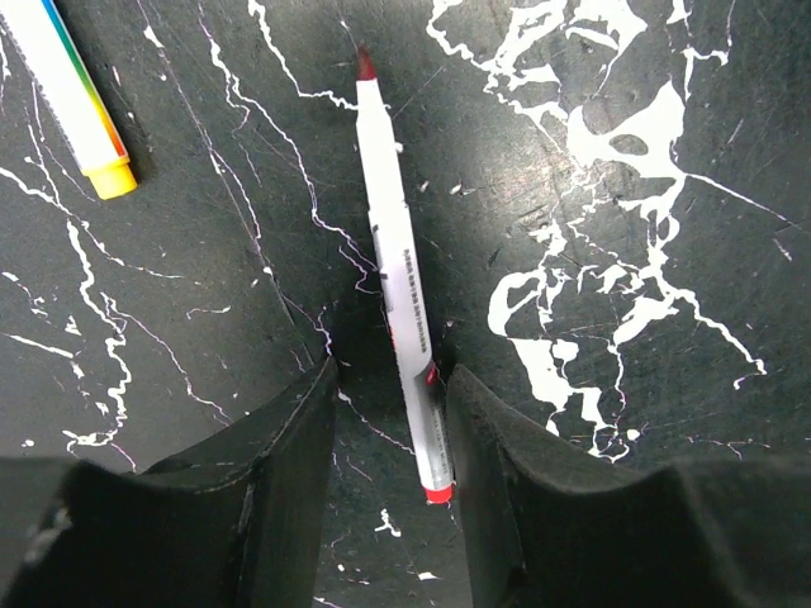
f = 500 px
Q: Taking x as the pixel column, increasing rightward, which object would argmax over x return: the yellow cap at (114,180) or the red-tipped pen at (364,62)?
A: the red-tipped pen
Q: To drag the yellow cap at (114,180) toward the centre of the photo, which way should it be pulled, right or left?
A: right
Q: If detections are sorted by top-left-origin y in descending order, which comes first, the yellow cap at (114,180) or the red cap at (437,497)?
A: the red cap
